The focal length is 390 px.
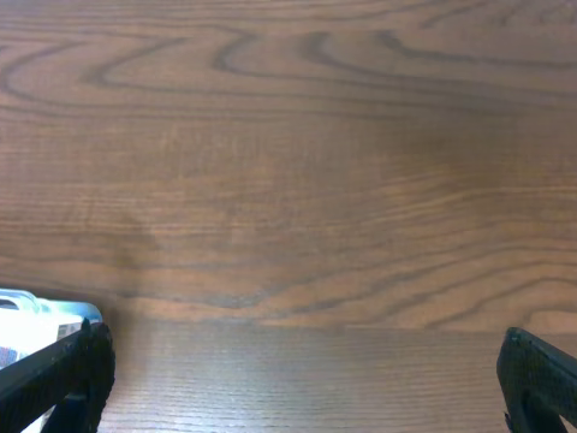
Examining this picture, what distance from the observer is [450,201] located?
339 mm

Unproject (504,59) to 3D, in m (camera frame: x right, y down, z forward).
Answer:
(0.207, -0.150, 0.361)

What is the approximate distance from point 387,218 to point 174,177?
0.203 metres

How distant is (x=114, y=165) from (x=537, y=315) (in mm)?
405

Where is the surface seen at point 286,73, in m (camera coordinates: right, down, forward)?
(-0.001, -0.142, 0.387)

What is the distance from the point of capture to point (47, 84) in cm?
42.0

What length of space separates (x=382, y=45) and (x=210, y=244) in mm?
256

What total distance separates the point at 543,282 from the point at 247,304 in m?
0.251

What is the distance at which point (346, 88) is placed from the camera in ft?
1.232

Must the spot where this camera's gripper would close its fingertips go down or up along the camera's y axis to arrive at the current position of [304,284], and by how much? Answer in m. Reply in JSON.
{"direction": "down", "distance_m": 0.024}

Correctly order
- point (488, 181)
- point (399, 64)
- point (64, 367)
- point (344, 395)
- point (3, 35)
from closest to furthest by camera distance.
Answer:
point (64, 367) < point (344, 395) < point (488, 181) < point (399, 64) < point (3, 35)

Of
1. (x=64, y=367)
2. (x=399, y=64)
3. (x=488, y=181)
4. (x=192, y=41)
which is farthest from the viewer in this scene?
(x=192, y=41)

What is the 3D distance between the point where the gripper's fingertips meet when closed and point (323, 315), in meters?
0.243

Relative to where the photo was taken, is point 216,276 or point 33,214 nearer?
point 216,276

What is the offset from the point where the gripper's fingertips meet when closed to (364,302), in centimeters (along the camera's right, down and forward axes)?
(6.1, 3.9, 23.4)

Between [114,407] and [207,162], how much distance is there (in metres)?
0.229

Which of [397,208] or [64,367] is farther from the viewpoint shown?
[397,208]

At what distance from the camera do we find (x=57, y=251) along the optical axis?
0.377 m

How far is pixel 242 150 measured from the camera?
0.375 meters

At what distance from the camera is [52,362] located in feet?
0.247

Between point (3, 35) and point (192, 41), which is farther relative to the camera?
point (3, 35)

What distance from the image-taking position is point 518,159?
1.111 ft

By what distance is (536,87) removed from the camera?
0.351m

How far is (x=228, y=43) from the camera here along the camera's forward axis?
403mm

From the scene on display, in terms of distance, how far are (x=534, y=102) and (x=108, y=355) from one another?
1.297 feet

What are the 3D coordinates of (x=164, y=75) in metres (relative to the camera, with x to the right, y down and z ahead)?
(-0.127, -0.145, 0.404)

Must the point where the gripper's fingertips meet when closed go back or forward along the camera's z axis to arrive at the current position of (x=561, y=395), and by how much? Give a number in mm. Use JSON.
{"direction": "back", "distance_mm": 24}
